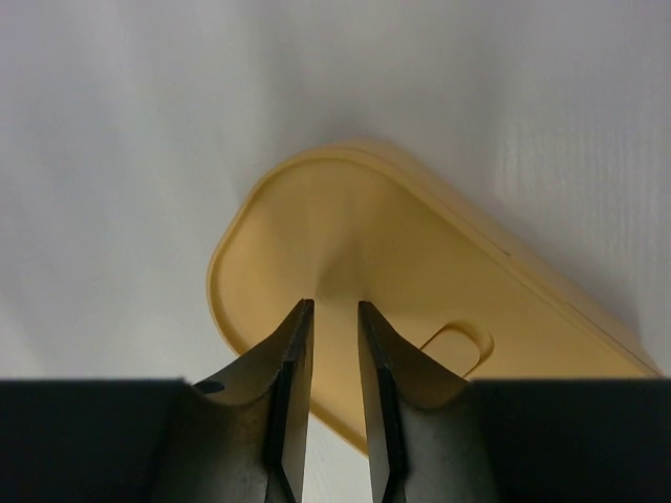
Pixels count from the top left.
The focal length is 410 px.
Need depth of the spot at pixel (430, 16) from the camera. Use centimeters. Just the number. -> 15.4
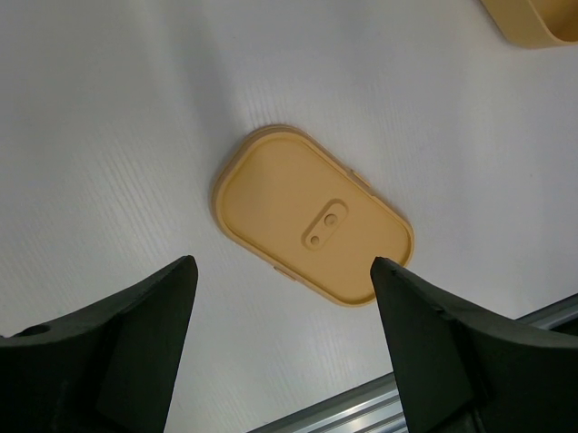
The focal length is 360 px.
Need depth of the spot at pixel (470, 173) from the camera. Use centimeters. Just the number. -> 32.2
